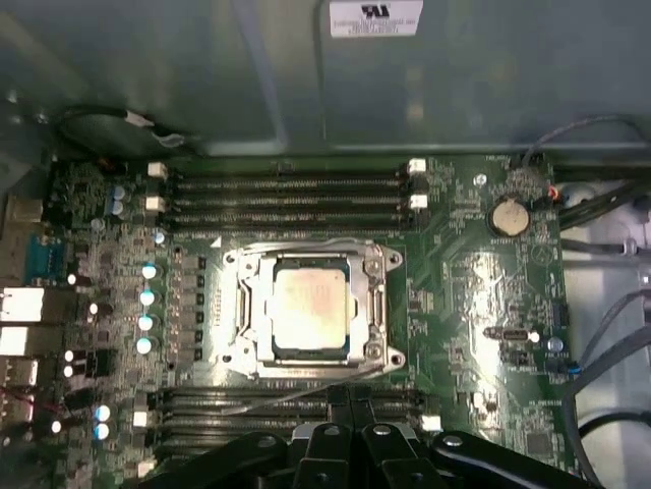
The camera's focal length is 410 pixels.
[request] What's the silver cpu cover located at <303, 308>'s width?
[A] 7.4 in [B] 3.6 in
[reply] [B] 3.6 in
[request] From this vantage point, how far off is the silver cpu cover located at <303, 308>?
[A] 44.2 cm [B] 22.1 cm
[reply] [B] 22.1 cm
